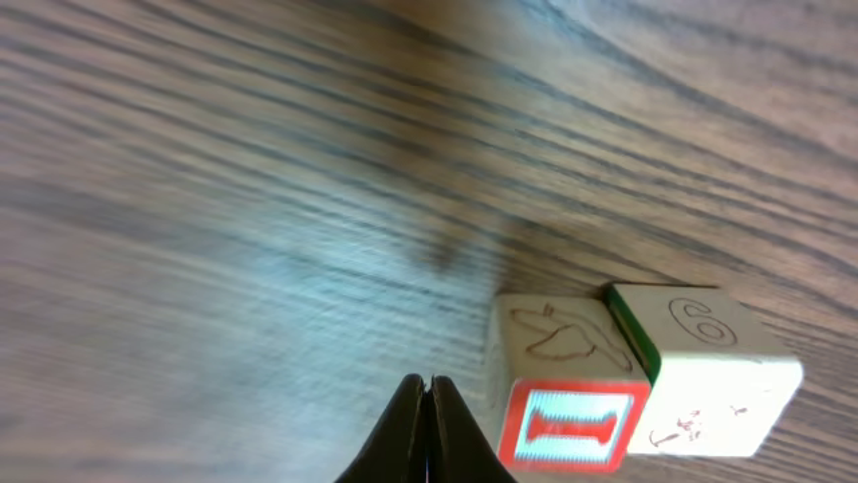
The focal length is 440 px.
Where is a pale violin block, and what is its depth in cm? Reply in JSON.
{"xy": [725, 373], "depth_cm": 9.0}
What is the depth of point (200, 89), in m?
0.092
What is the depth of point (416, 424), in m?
0.071
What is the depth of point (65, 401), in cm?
13.8
